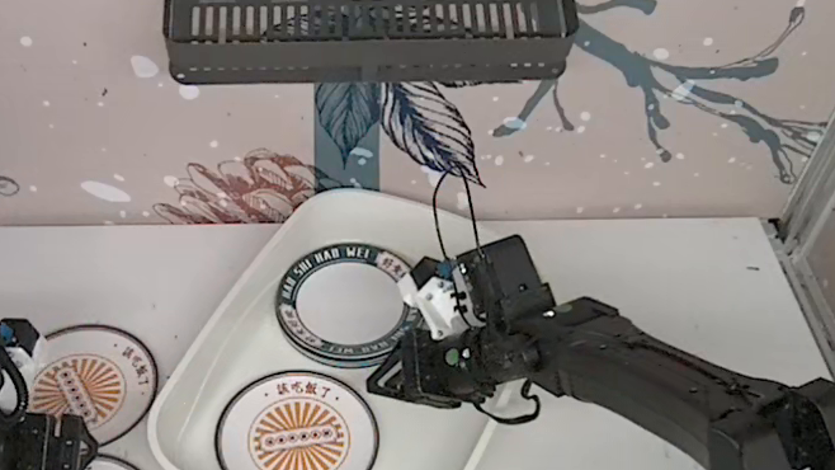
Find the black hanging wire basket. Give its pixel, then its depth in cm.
(287, 22), 106.9 cm
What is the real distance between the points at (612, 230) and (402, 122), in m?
0.34
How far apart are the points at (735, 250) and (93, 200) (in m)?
0.85
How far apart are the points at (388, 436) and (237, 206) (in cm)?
41.0
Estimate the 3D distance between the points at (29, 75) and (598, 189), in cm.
73.7
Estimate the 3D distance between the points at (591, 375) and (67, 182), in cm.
78.8
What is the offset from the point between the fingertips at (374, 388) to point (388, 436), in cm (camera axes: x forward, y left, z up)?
5.3, -1.9, -5.8
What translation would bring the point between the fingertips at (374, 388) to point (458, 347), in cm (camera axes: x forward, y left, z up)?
-10.4, -7.1, 4.6
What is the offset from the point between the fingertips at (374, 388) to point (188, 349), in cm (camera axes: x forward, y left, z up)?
3.5, 20.0, 3.8
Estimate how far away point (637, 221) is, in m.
1.25
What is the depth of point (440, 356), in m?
0.87
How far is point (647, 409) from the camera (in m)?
0.65
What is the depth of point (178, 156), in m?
1.20
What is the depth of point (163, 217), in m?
1.26
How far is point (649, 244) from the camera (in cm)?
122.9
